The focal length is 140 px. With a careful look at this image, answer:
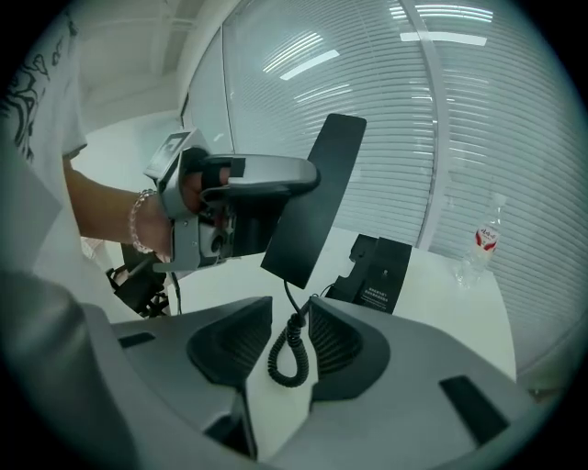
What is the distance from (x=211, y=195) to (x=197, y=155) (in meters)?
0.042

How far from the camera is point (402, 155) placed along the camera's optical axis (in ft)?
1.047

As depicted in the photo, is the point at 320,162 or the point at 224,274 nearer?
the point at 320,162

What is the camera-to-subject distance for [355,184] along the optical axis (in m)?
0.464

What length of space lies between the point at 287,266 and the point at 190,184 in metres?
0.120

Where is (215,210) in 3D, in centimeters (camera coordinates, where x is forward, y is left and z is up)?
(13.5, 8.4, 2.4)

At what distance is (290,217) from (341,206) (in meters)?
0.467

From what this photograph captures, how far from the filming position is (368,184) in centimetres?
43.2

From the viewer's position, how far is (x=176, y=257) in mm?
106

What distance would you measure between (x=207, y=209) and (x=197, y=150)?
0.059 metres

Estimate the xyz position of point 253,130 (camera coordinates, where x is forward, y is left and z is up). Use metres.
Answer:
(0.663, 0.234, 0.576)

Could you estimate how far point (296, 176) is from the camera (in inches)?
4.32

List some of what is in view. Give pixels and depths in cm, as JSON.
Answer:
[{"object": "handset", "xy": [320, 213], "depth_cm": 11.8}]

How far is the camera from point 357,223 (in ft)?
1.719

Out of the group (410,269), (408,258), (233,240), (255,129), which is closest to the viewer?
(233,240)

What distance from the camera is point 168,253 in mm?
110

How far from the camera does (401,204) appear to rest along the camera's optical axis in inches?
15.12

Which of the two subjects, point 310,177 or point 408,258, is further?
point 408,258
